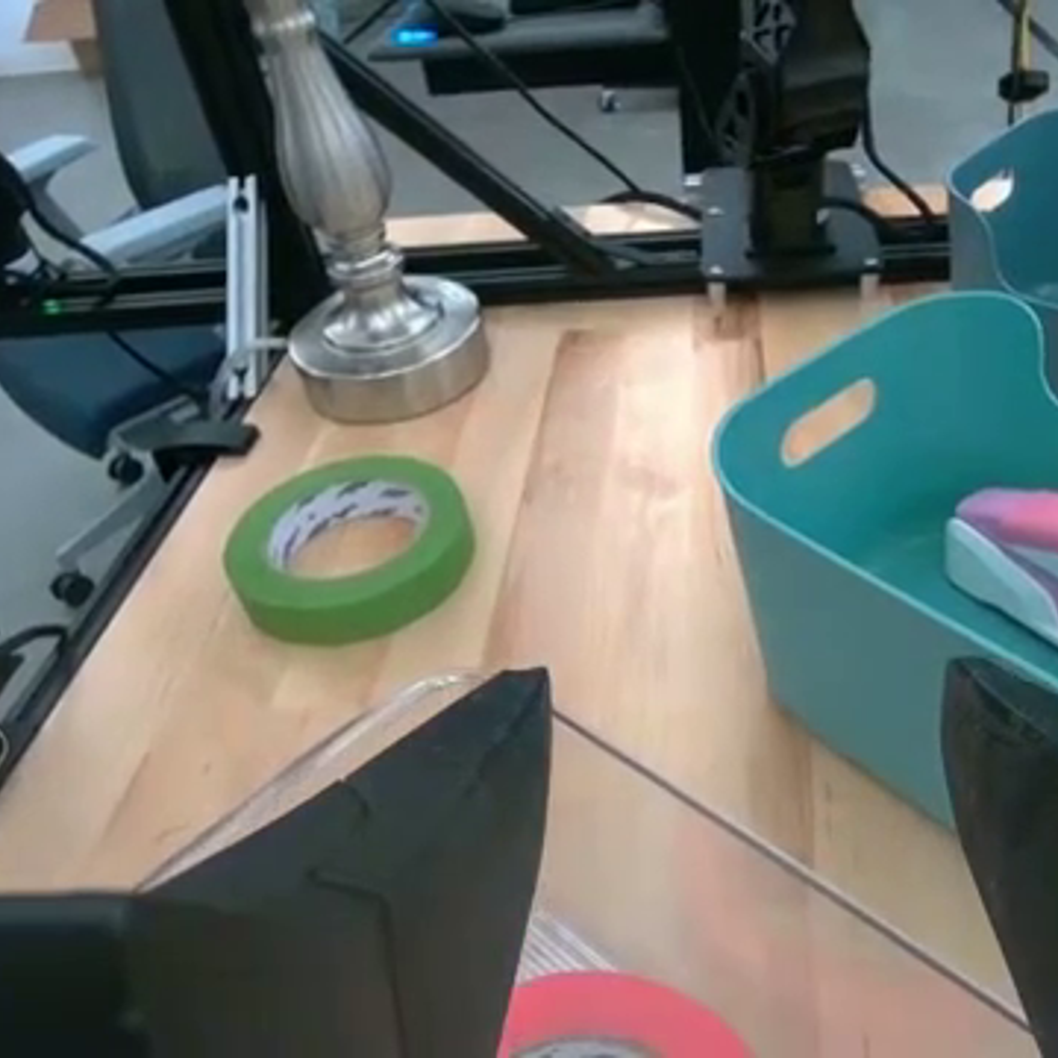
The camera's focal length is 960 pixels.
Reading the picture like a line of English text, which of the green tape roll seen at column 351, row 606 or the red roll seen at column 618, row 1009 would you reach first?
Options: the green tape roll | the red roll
the green tape roll

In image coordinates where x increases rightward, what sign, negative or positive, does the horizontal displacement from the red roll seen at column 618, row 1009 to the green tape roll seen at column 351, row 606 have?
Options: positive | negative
negative

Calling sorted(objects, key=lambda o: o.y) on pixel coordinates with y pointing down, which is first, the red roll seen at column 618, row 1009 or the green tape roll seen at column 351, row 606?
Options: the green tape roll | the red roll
the green tape roll

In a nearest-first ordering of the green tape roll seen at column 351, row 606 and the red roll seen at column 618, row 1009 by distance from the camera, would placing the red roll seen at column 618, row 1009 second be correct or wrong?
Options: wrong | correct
wrong

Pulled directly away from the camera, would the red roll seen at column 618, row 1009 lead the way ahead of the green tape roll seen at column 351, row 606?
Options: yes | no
no

